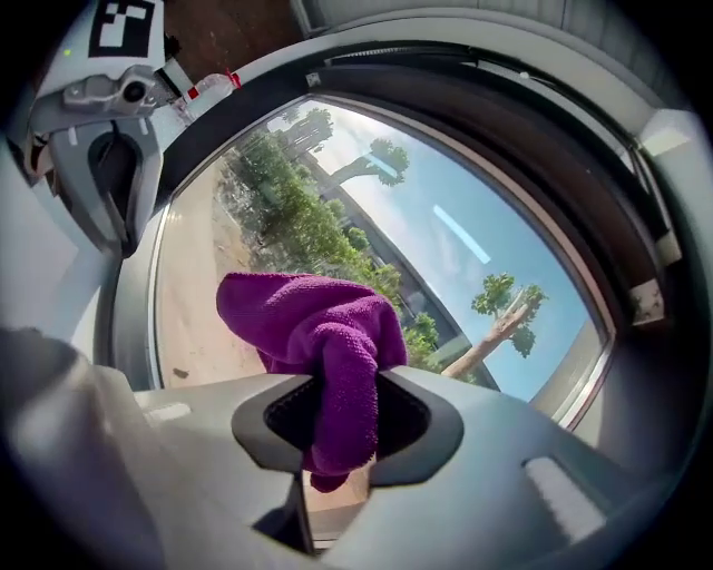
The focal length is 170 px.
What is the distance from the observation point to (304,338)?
0.091 m

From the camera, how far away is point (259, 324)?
0.330 feet

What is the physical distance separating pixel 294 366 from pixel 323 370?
0.023 m

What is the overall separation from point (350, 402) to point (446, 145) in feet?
1.009

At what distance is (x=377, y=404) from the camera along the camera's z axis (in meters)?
0.073

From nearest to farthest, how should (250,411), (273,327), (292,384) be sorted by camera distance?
1. (250,411)
2. (292,384)
3. (273,327)

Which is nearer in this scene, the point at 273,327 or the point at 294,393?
the point at 294,393

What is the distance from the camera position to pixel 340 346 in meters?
0.083

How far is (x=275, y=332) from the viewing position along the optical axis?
0.325ft

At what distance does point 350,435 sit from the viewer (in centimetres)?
6.3

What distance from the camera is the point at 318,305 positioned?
100 mm

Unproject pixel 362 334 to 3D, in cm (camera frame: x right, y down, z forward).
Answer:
(0.5, 2.9, 9.1)

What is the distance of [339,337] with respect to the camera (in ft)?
0.281

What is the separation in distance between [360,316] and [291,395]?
5.4 cm

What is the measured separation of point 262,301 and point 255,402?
0.209ft

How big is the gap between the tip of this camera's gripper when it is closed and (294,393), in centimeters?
4.7

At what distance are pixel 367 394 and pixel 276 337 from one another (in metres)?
0.064

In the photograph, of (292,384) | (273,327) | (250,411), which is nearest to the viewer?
(250,411)

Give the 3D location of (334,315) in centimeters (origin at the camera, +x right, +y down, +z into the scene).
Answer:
(-1.1, 1.9, 9.5)

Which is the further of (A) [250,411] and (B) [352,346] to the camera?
(B) [352,346]

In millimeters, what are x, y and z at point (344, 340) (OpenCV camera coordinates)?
(-5, 31, 85)

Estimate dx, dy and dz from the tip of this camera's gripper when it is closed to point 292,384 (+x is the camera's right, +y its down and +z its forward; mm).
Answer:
(-22, -4, -36)

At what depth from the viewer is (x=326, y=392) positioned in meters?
0.075

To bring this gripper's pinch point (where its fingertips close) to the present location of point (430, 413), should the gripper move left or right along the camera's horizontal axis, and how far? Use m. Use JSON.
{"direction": "right", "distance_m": 0.035}

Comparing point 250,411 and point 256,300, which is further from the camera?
point 256,300

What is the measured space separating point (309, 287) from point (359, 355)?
4.9cm
